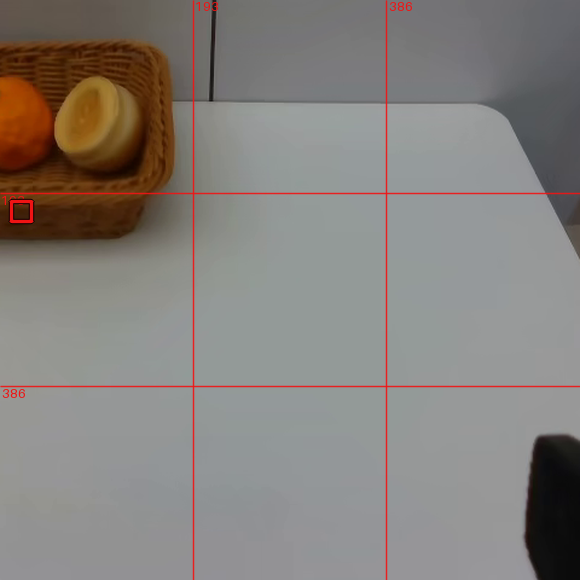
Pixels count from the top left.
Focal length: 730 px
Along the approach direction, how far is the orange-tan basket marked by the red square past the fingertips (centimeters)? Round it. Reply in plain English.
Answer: The forward distance from the fingertips along the tool axis to the orange-tan basket marked by the red square is 40 cm.
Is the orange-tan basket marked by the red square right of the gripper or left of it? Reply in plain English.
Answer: The orange-tan basket marked by the red square lies to the gripper's left.
